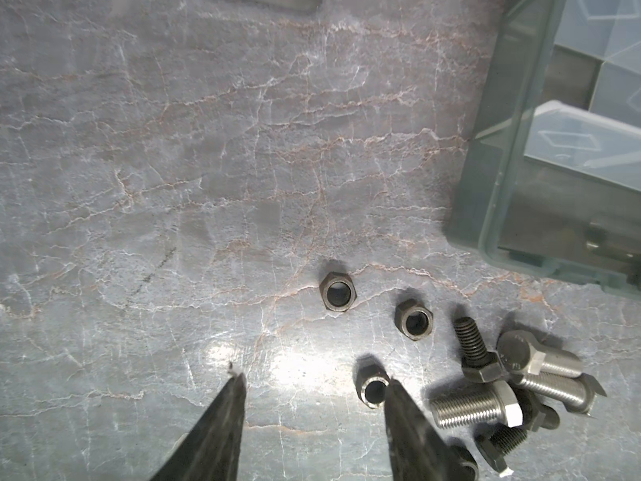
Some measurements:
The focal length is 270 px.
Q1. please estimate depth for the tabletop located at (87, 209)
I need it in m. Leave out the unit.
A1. 0.156

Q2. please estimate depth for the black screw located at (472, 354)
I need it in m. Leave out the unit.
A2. 0.172

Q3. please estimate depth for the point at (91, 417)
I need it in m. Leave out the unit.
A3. 0.169

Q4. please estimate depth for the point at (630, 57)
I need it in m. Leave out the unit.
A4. 0.163

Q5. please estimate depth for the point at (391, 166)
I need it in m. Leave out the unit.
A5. 0.169

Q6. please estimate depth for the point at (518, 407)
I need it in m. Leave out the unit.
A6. 0.168

